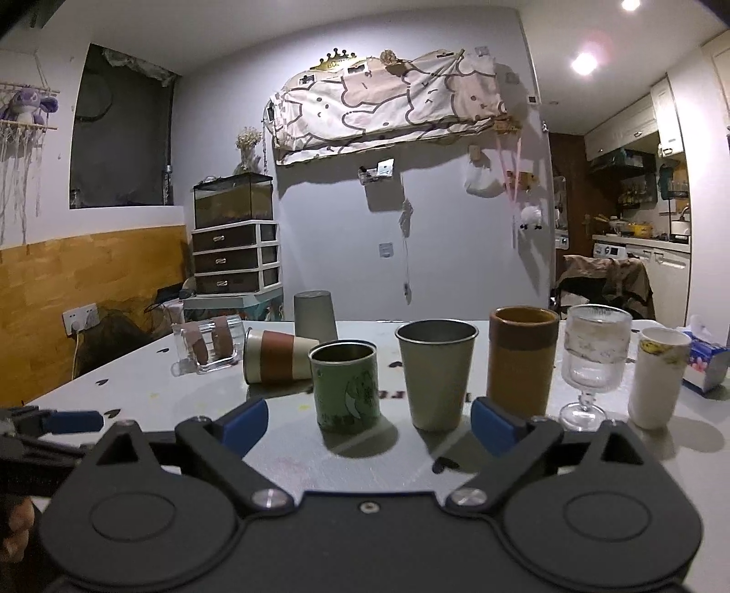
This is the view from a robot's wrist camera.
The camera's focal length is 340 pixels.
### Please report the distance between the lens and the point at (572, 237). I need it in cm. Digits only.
291.5

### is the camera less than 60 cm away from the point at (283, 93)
No.

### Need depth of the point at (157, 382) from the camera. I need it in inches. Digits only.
18.9

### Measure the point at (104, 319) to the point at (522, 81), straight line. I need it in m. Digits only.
1.806

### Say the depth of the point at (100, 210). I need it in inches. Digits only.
39.1

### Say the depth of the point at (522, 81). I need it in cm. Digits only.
102.7

